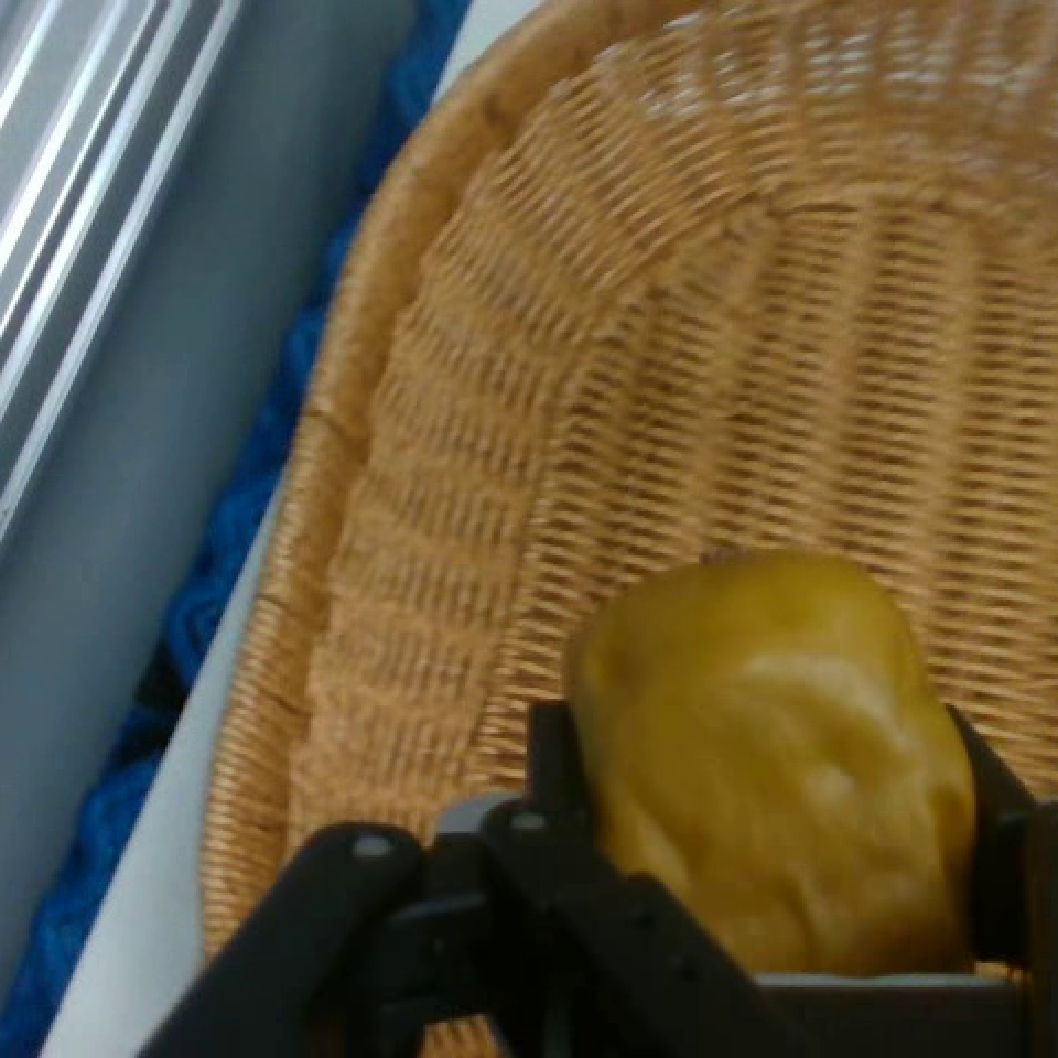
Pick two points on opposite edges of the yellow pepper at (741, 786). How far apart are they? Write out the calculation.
True size ≈ 4.3 cm
Edges: (599, 818), (960, 738)
Size in pixels = √((960 − 599)² + (818 − 738)²) = 370 px
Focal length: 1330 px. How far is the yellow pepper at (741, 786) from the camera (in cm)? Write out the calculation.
Distance = focal length × true size ÷ size in pixels = 1330 × 4.3 ÷ 370 = 15.5 cm
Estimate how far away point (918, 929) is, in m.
0.14
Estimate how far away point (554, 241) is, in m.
0.37
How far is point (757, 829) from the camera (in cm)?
14.7
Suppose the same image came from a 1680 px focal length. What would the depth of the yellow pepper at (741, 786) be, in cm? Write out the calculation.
Distance = focal length × true size ÷ size in pixels = 1680 × 4.3 ÷ 370 = 19.5 cm
